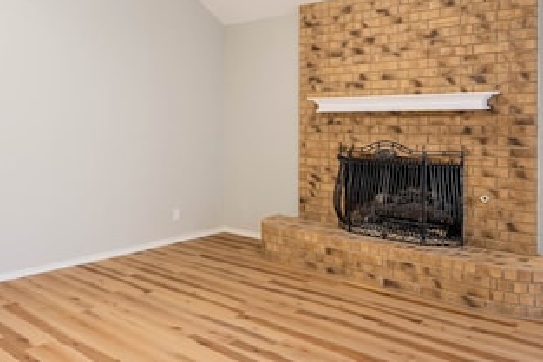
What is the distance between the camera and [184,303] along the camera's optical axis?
3.94 m

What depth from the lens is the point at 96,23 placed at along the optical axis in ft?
15.5

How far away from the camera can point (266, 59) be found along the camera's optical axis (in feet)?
19.2

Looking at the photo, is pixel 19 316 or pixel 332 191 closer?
pixel 19 316

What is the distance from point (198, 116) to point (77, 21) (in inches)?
71.5

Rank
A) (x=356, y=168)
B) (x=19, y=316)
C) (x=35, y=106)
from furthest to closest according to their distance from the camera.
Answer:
(x=356, y=168) > (x=35, y=106) > (x=19, y=316)

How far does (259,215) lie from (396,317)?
2.39 m

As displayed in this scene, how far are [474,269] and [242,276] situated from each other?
1719mm

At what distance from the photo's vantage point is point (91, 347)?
123 inches

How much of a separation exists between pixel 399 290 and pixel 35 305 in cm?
273

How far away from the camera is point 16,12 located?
4.04 metres

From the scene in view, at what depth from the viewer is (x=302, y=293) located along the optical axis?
4.32 meters

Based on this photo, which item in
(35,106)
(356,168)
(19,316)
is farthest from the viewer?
(356,168)

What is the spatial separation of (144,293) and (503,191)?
285 cm

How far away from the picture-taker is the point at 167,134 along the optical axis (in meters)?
5.56

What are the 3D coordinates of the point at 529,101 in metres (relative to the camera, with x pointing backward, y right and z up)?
(-4.40, 1.86, 0.62)

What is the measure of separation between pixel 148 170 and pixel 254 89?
152 cm

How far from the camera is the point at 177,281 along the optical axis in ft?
14.6

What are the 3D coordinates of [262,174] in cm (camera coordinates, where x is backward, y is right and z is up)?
(-600, -12, 9)

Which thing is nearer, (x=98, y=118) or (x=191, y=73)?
(x=98, y=118)

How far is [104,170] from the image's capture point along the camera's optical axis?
16.2ft

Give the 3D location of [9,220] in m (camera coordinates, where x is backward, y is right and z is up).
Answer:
(-4.16, -2.13, -0.34)

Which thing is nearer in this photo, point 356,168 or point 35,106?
point 35,106
